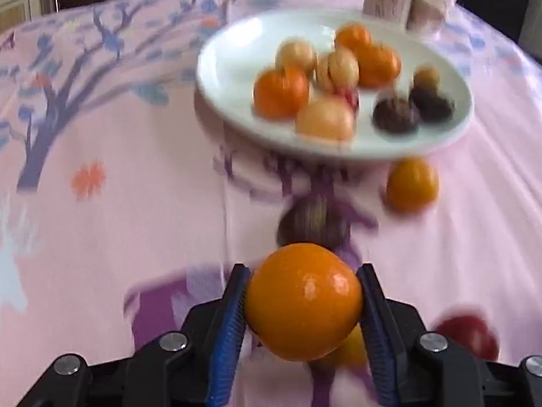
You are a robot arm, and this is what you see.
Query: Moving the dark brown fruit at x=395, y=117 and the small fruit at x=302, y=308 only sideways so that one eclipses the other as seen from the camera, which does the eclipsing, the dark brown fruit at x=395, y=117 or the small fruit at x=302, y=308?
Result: the small fruit
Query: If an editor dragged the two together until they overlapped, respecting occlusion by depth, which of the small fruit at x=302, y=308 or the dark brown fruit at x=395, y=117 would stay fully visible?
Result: the small fruit
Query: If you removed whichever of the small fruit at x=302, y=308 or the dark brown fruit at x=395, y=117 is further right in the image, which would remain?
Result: the small fruit
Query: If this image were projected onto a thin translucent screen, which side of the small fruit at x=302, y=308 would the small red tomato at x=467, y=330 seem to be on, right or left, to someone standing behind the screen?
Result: left
